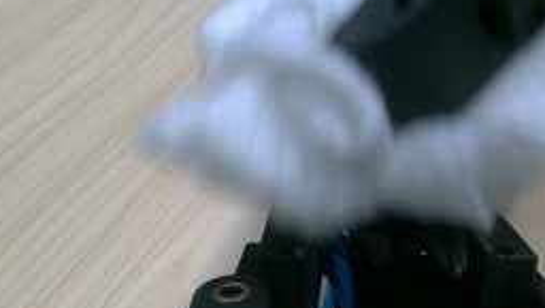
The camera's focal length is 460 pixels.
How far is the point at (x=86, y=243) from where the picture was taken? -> 16.1cm
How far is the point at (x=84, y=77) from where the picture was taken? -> 22.7cm
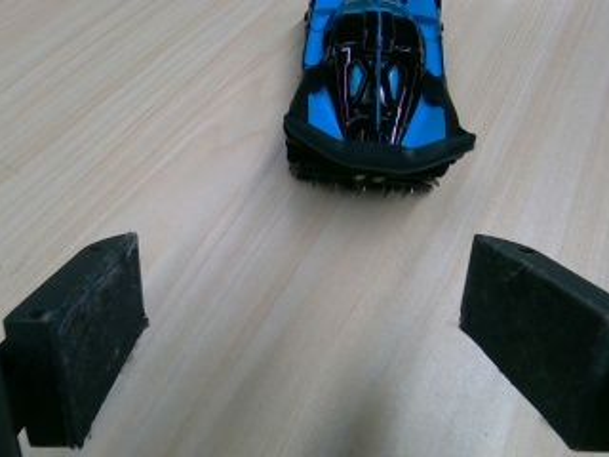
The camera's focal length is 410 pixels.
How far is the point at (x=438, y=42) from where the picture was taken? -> 19.4cm
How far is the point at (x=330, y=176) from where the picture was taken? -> 17.2cm
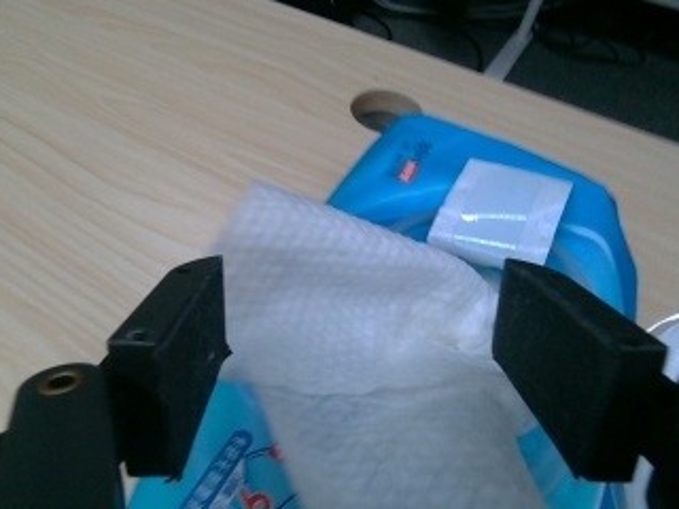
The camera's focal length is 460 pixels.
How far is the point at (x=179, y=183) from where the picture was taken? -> 25.5cm
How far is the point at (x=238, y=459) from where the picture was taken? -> 12.7cm
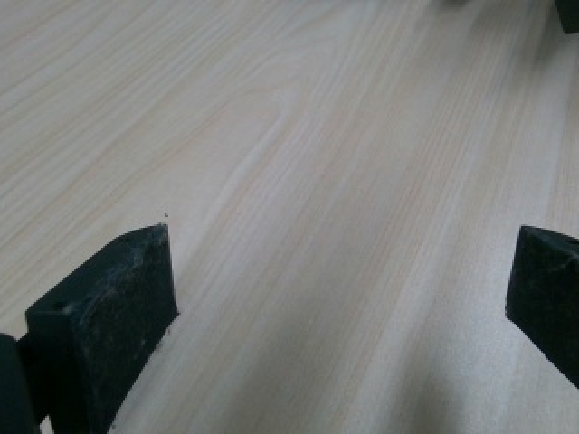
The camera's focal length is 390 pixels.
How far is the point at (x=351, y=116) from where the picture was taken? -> 18.8cm
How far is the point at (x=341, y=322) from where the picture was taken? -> 13.2cm
